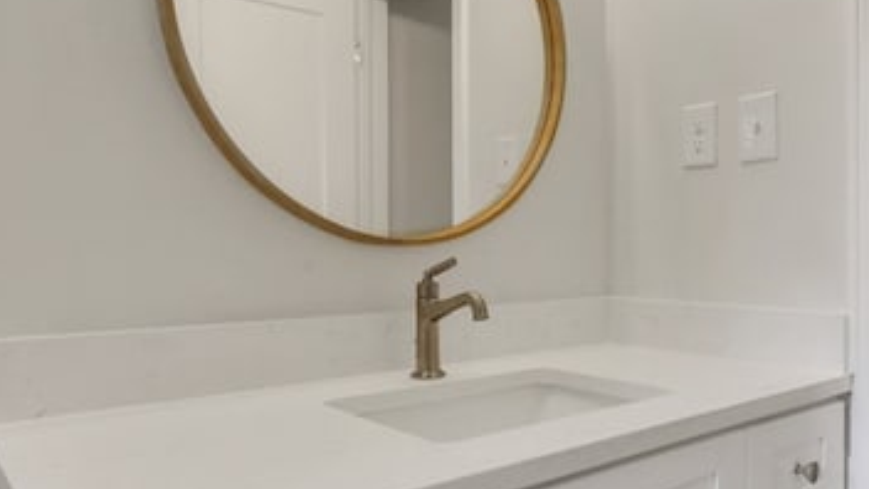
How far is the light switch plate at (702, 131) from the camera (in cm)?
145.5
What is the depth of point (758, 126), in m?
1.356
